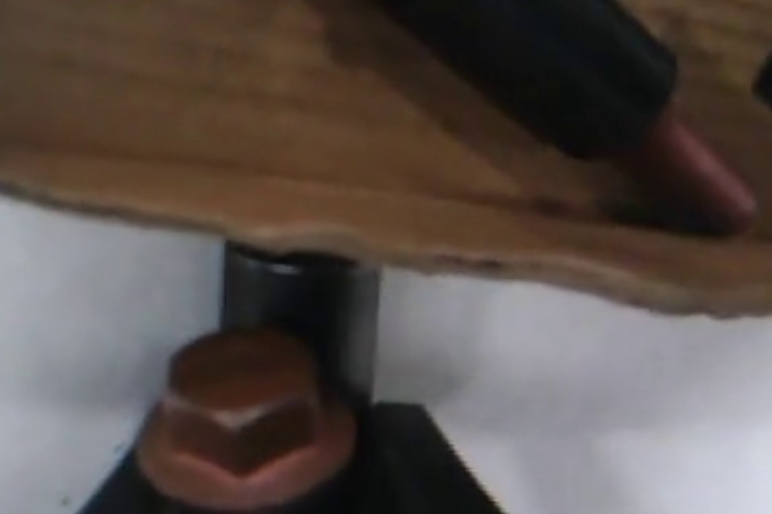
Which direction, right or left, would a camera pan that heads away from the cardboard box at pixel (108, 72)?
right
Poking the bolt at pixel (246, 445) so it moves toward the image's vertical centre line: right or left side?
left
